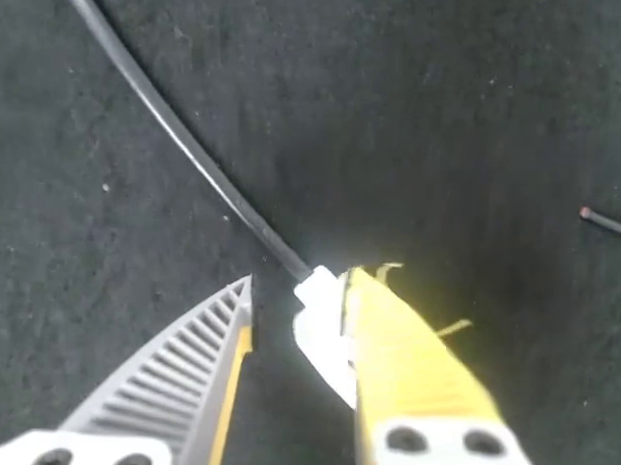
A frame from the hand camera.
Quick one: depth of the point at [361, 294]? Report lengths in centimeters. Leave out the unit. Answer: 12.1
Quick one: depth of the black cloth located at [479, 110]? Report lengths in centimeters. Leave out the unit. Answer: 12.9
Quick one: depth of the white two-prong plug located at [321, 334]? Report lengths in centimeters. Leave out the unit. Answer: 13.6
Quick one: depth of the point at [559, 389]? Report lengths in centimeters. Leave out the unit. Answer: 15.7
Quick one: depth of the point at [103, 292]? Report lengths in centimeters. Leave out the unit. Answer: 12.8
